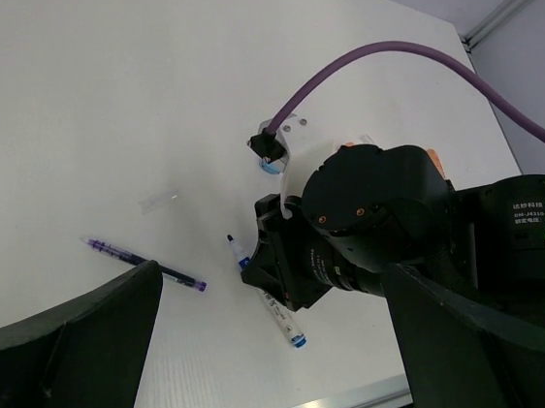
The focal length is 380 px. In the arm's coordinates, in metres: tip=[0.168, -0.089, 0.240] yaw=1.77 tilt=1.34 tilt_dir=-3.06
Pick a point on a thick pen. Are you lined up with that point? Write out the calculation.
Thick pen: pixel (291, 331)
Spot straight below the gripper: (163, 346)
Error right in the picture ≈ 0.131 m
Error up in the picture ≈ 0.023 m
Picture right, in the arm's axes = (cos(yaw), sin(yaw)) = (cos(1.77), sin(1.77)) = (-0.198, 0.980)
Picture up, in the arm's axes = (-sin(yaw), cos(yaw)) = (-0.980, -0.198)
Move = error right · picture right + error up · picture up = 0.131 · (-0.198, 0.980) + 0.023 · (-0.980, -0.198) = (-0.048, 0.124) m
Target = tip + move = (0.168, -0.089) + (-0.048, 0.124) = (0.120, 0.035) m
Length of the move = √((-0.048)² + 0.124²) = 0.133 m
Lined up (within 0.02 m)? 0.133 ≥ 0.02, so no
